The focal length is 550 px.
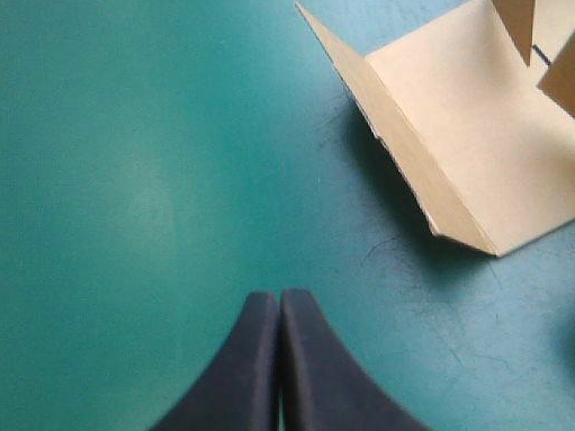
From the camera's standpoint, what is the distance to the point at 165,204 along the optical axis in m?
0.436

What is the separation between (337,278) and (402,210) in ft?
0.212

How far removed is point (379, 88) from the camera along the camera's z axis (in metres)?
0.403

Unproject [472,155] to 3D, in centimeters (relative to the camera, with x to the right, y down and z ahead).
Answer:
(12.6, -4.1, 38.5)

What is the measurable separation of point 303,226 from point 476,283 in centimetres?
12.0

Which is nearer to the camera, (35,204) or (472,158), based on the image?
(472,158)

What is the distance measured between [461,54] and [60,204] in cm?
34.1

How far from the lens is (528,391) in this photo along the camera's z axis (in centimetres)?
33.1

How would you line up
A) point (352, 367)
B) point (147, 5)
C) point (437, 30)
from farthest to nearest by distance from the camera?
point (147, 5), point (437, 30), point (352, 367)

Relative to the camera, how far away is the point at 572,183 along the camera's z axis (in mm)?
362

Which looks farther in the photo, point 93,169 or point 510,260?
point 93,169

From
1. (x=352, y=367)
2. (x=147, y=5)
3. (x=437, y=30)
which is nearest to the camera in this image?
(x=352, y=367)

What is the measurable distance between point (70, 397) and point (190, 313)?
10.4 cm

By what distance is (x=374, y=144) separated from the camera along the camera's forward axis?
0.408 metres

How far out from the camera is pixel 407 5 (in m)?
0.441

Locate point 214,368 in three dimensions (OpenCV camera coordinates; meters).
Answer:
(-0.011, 0.024, 0.087)

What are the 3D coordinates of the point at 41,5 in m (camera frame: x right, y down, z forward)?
(-0.250, -0.214, 0.553)

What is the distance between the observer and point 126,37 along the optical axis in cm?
50.8

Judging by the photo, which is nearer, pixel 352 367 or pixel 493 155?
pixel 352 367

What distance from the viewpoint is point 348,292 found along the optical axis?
0.376 metres

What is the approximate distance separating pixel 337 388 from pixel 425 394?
0.938 ft

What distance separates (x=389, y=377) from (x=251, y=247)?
12.9cm

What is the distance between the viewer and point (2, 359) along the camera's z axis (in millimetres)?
427
